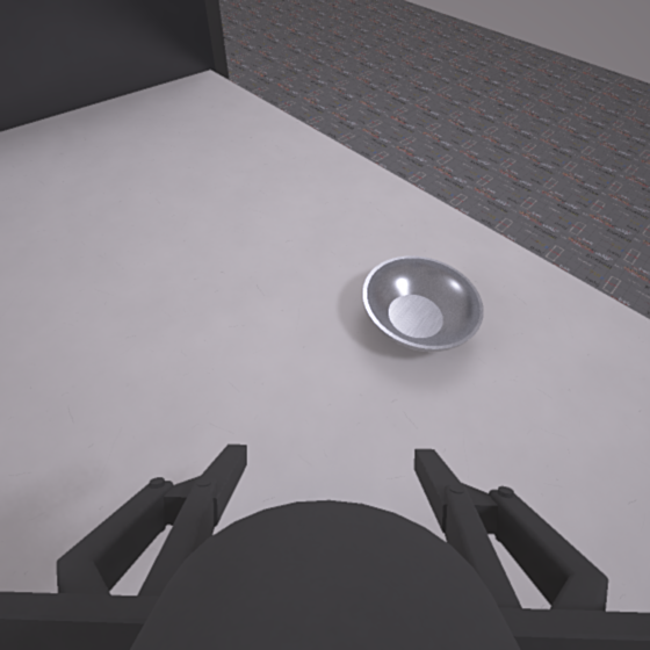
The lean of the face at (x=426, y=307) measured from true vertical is 90 degrees.
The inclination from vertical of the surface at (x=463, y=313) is 49 degrees.
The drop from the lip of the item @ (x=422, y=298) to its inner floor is 30 mm.
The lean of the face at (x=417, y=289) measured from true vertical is 63 degrees.
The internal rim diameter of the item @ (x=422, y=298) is 121 mm.
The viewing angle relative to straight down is 36 degrees.
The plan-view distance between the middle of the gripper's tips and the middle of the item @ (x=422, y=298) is 238 mm.
